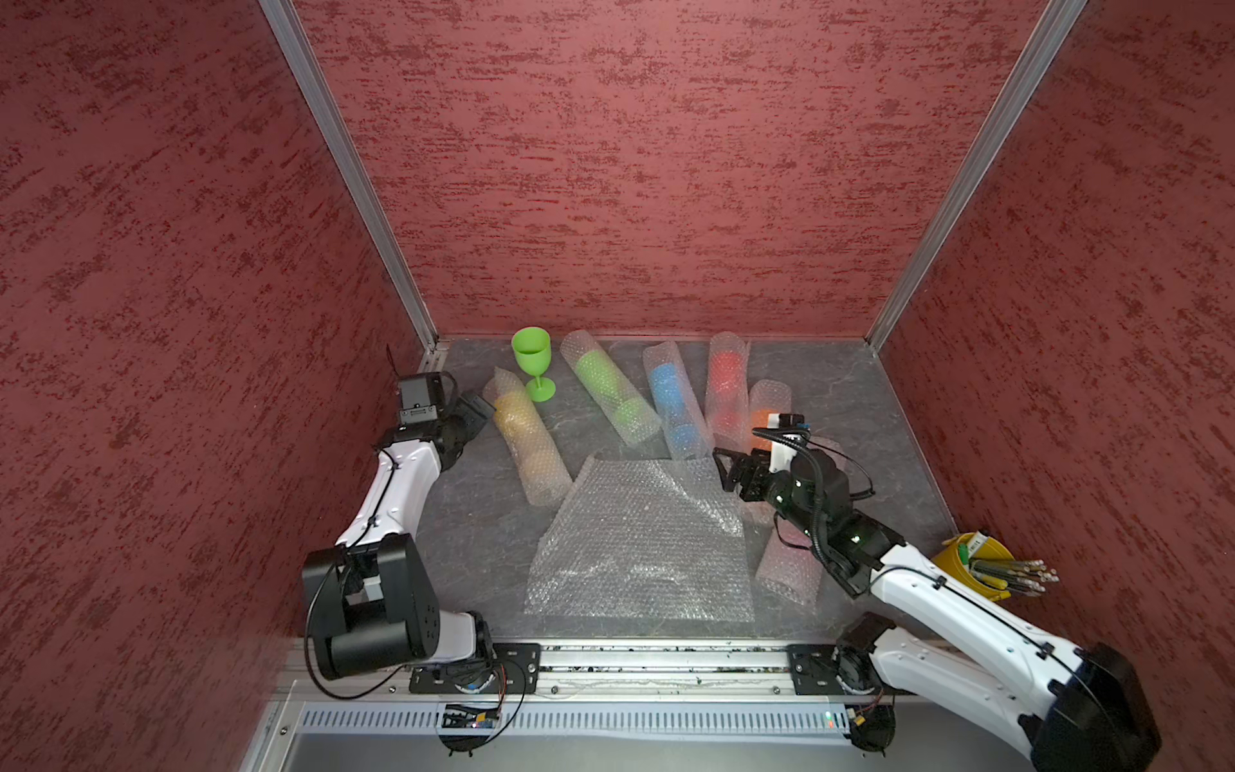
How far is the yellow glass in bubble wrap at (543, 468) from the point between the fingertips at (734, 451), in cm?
36.2
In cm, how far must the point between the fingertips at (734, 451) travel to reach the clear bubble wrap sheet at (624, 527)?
27.0
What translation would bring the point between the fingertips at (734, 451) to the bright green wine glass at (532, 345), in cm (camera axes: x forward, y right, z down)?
23.7, -40.0, -20.3
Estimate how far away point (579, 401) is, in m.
1.108
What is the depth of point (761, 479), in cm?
70.8
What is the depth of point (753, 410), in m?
1.002
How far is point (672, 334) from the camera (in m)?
1.266
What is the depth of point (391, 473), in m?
0.540
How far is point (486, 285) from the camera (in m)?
1.127
